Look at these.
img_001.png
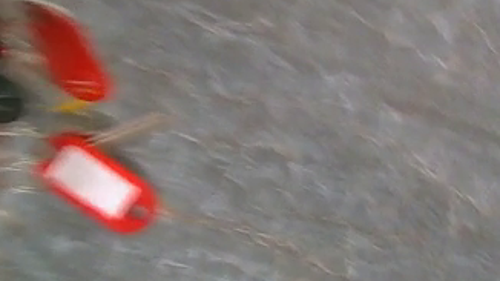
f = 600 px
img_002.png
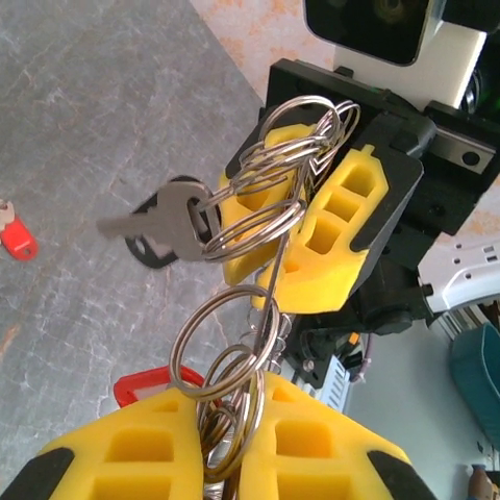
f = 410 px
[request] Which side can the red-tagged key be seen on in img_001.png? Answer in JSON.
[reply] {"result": "left"}
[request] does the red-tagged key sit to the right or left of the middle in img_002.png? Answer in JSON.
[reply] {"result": "left"}
